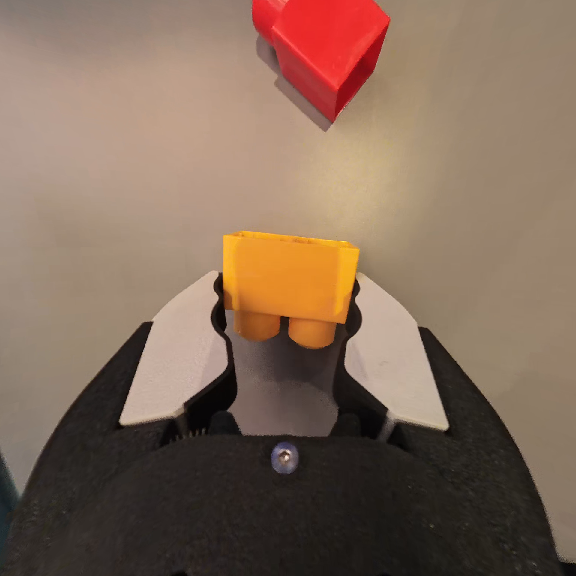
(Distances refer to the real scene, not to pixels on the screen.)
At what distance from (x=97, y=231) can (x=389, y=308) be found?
191 millimetres

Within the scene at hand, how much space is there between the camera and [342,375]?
72mm

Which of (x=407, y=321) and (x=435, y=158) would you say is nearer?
(x=407, y=321)

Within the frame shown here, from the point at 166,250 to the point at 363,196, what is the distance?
0.431 feet

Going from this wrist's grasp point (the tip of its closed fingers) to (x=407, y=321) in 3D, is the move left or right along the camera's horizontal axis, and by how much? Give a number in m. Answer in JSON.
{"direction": "right", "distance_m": 0.046}

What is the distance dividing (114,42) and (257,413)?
0.252m

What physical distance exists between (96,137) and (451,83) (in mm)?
205

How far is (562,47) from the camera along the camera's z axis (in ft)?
0.375

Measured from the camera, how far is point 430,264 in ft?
0.476

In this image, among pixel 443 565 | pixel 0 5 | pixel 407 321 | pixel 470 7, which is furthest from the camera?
pixel 0 5

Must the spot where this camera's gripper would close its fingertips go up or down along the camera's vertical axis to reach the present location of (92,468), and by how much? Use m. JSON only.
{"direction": "down", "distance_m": 0.045}

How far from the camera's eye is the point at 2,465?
0.238m

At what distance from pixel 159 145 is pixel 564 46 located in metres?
0.214

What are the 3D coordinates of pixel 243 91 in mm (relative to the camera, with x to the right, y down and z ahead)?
(-25, -110, 136)

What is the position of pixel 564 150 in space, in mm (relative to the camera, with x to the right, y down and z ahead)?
(141, -70, 124)

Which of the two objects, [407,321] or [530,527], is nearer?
[530,527]

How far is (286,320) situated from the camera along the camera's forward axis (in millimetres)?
164

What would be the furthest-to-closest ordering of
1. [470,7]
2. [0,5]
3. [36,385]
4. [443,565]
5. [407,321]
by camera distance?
[36,385]
[0,5]
[470,7]
[407,321]
[443,565]

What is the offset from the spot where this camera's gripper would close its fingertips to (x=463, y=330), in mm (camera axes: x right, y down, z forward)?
(111, 35, 7)

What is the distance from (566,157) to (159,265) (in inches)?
9.51

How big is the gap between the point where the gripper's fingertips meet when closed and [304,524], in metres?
0.114

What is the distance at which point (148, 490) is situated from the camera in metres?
0.044

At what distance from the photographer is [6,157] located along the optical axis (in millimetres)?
162

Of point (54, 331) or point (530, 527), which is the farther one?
point (54, 331)

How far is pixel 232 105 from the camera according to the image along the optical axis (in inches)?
5.43

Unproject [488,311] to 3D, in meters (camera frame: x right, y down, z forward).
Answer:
(0.122, 0.015, 0.147)

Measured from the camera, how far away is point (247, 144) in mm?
142
